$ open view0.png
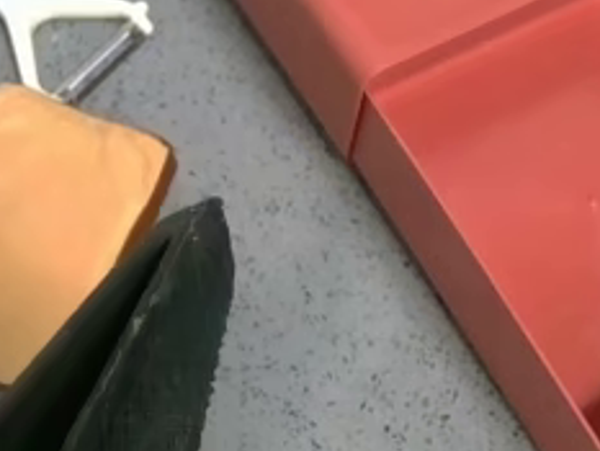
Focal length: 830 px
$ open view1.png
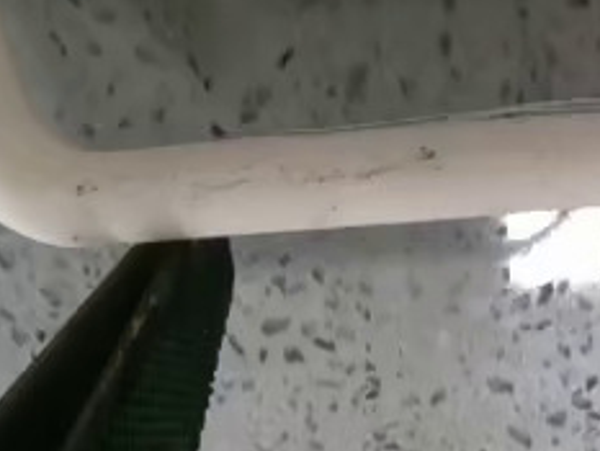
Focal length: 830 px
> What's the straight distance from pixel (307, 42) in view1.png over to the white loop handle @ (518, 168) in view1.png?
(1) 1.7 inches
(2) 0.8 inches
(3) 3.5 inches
(1) 1.7 inches
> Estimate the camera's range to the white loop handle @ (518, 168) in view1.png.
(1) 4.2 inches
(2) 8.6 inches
(1) 4.2 inches
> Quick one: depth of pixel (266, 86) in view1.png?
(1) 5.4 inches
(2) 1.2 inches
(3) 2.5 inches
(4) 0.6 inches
(1) 5.4 inches
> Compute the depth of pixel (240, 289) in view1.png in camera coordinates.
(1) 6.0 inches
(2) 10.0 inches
(1) 6.0 inches
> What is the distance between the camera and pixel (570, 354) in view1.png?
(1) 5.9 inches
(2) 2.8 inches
(1) 5.9 inches
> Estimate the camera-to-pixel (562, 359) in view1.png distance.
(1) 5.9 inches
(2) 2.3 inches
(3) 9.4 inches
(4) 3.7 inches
(1) 5.9 inches
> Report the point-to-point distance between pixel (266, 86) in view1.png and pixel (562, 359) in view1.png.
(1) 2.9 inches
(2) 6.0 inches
(1) 2.9 inches
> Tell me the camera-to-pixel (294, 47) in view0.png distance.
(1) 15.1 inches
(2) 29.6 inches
(1) 15.1 inches
